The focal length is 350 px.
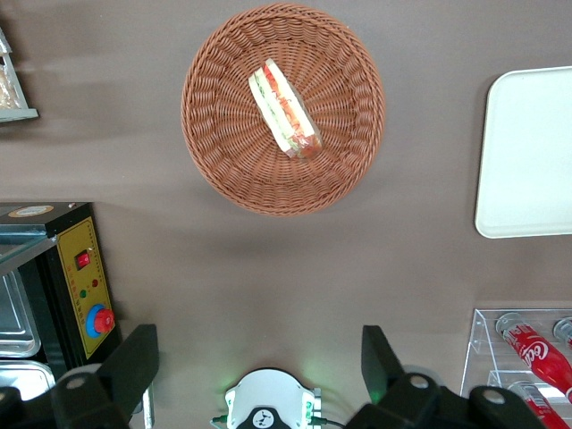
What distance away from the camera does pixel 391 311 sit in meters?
0.658

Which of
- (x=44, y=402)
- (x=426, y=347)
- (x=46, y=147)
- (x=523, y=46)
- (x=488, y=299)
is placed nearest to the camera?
(x=44, y=402)

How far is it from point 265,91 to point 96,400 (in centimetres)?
43.9

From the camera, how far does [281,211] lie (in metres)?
0.544

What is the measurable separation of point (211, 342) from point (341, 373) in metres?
0.275

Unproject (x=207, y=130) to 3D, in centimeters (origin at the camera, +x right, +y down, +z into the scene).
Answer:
(-12.5, -13.9, 53.8)

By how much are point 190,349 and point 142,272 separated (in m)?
0.191

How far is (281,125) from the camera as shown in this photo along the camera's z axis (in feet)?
1.454

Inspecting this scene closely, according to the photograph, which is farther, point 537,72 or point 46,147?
point 46,147

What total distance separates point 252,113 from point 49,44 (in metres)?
0.328

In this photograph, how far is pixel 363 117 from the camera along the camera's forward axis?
0.514m

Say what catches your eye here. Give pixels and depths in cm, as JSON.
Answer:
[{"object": "basket", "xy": [214, 144], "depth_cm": 55.0}, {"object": "sandwich", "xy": [284, 109], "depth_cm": 45.0}]

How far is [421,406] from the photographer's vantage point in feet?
0.304

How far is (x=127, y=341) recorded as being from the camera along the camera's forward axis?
0.129 metres

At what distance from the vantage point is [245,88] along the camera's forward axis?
524 mm

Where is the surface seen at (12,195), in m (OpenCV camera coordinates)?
(-0.492, -0.043, 0.615)

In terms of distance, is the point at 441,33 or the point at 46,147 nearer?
the point at 441,33

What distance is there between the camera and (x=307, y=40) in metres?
0.496
